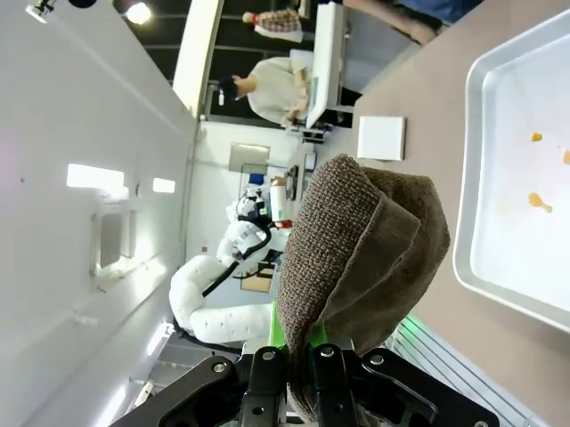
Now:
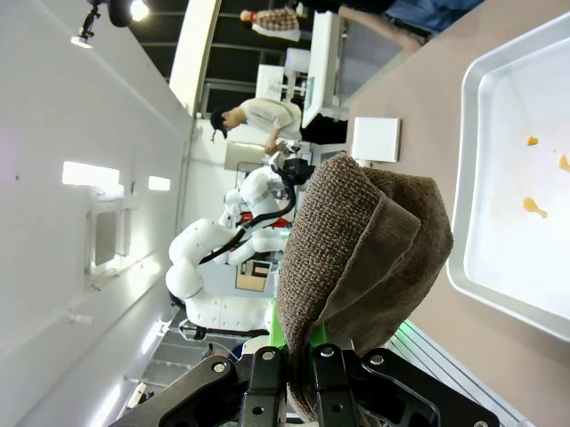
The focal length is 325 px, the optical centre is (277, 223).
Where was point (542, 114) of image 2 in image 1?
[546, 110]
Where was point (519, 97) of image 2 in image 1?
[523, 94]
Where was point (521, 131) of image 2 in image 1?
[525, 127]
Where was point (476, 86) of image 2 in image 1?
[480, 84]
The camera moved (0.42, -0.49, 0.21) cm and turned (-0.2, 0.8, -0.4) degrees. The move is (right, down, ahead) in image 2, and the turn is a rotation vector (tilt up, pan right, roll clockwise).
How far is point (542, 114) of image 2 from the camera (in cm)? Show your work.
Same point in image 1: (546, 110)
Lens distortion: too large to triangulate
Depth ≈ 28.8 cm
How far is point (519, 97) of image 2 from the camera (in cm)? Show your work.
Same point in image 1: (523, 94)
Lens distortion: too large to triangulate
Depth ≈ 33.3 cm
